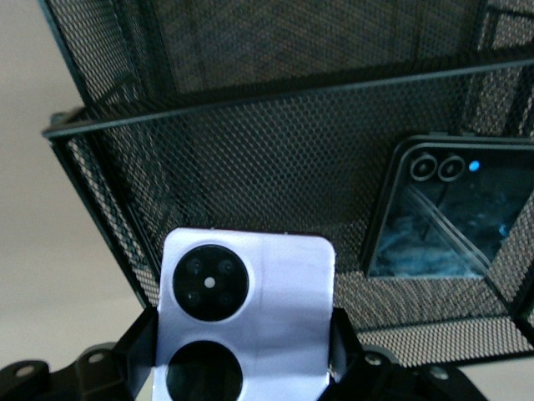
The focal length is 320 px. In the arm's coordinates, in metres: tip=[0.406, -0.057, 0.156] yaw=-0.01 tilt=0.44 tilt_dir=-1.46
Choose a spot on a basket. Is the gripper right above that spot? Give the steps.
Basket: pixel (250, 159)
Spot straight below the gripper: (245, 175)
Gap right in the picture ≈ 0.006 m
Gap up in the picture ≈ 0.017 m
Picture right, in the arm's axes = (cos(yaw), sin(yaw)) = (cos(-0.01), sin(-0.01)) = (1.000, -0.010)
Picture up, in the arm's axes = (-sin(yaw), cos(yaw)) = (0.010, 1.000)
Move = gap right × picture right + gap up × picture up = 0.006 × (1.000, -0.010) + 0.017 × (0.010, 1.000) = (0.006, 0.017) m
Goal = tip + move = (0.406, -0.057) + (0.006, 0.017) = (0.412, -0.040) m
Distance to move = √(0.006² + 0.017²) = 0.018 m
Lined up (within 0.02 m)? 0.018 < 0.02, so yes
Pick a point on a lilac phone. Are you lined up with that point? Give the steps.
Lilac phone: pixel (250, 288)
Spot straight below the gripper: (245, 175)
Gap right in the picture ≈ 0.002 m
Gap up in the picture ≈ 0.029 m, after correcting for the viewing angle (in raw pixels, the point is below the landing spot)
Picture right, in the arm's axes = (cos(yaw), sin(yaw)) = (cos(-0.01), sin(-0.01)) = (1.000, -0.010)
Picture up, in the arm's axes = (-sin(yaw), cos(yaw)) = (0.010, 1.000)
Move = gap right × picture right + gap up × picture up = 0.002 × (1.000, -0.010) + 0.029 × (0.010, 1.000) = (0.002, 0.029) m
Goal = tip + move = (0.406, -0.057) + (0.002, 0.029) = (0.408, -0.028) m
Distance to move = √(0.002² + 0.029²) = 0.029 m
Lined up (within 0.02 m)? 0.029 ≥ 0.02, so no
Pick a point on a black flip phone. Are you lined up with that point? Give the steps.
Black flip phone: pixel (446, 217)
Spot straight below the gripper: (245, 175)
Gap right in the picture ≈ 0.110 m
Gap up in the picture ≈ 0.037 m, after correcting for the viewing angle (in raw pixels, the point is below the landing spot)
Picture right, in the arm's axes = (cos(yaw), sin(yaw)) = (cos(-0.01), sin(-0.01)) = (1.000, -0.010)
Picture up, in the arm's axes = (-sin(yaw), cos(yaw)) = (0.010, 1.000)
Move = gap right × picture right + gap up × picture up = 0.110 × (1.000, -0.010) + 0.037 × (0.010, 1.000) = (0.110, 0.036) m
Goal = tip + move = (0.406, -0.057) + (0.110, 0.036) = (0.516, -0.021) m
Distance to move = √(0.110² + 0.036²) = 0.116 m
Lined up (within 0.02 m)? 0.116 ≥ 0.02, so no
